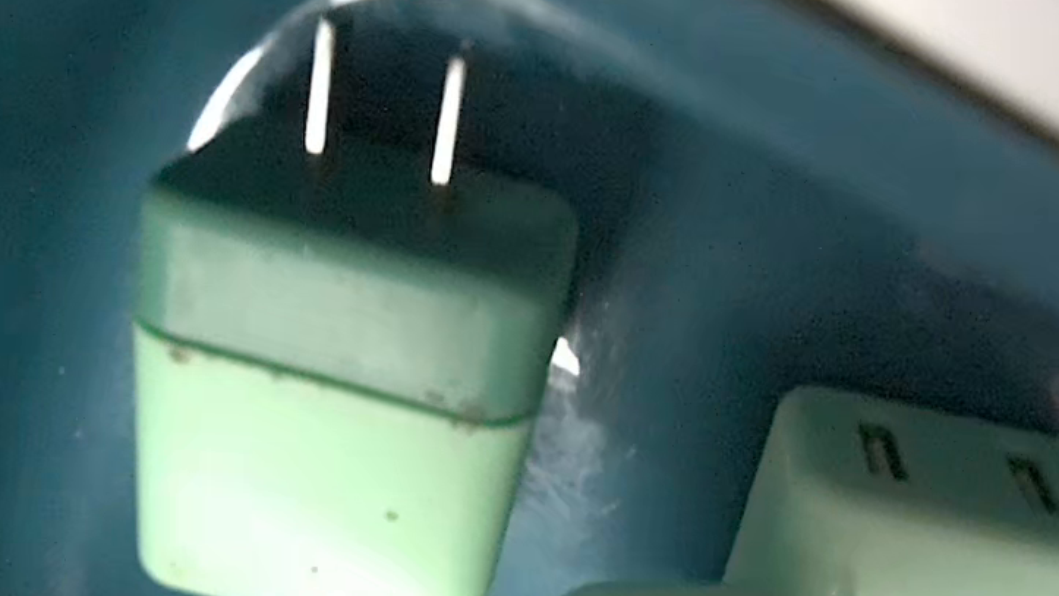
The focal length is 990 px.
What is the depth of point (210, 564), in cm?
10.8
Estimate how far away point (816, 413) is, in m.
0.117
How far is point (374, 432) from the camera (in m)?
0.101
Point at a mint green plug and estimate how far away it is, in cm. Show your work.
Position in the image: (346, 292)
Endpoints: (137, 319), (533, 418)
Span in pixels = √((533 - 137)² + (418 - 319)²) = 408 px
True span ≈ 4.0 cm
Distance = focal length × true span / span in pixels = 990 × 4.0 / 408 = 9.7 cm
